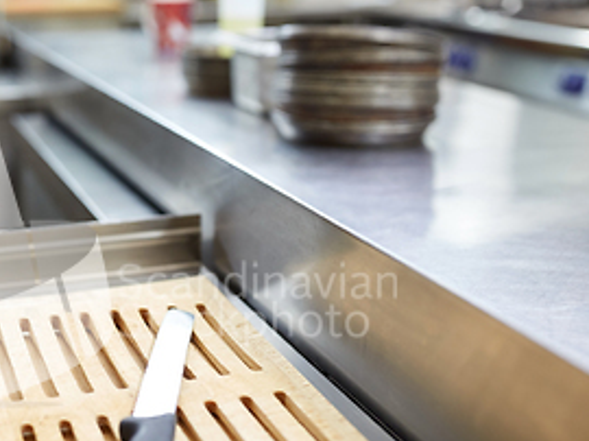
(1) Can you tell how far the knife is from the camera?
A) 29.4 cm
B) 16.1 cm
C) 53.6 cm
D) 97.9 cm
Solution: D)
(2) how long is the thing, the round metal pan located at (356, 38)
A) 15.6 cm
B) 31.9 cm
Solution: A)
